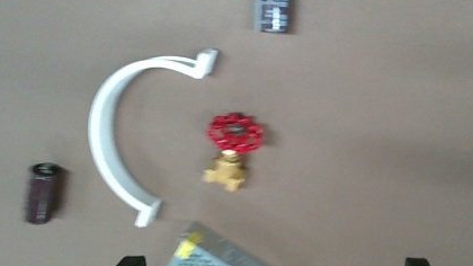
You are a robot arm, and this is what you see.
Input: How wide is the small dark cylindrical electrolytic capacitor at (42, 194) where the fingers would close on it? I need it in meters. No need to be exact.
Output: 0.03 m
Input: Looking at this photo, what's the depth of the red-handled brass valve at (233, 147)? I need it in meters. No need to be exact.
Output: 0.39 m
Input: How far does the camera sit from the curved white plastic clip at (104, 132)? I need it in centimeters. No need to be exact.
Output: 45 cm
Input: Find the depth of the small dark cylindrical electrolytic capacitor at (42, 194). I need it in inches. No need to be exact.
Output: 18 in
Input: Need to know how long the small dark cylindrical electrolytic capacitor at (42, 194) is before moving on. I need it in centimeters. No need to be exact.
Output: 7 cm
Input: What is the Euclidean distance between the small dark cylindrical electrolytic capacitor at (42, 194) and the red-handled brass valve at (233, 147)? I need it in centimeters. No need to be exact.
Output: 23 cm
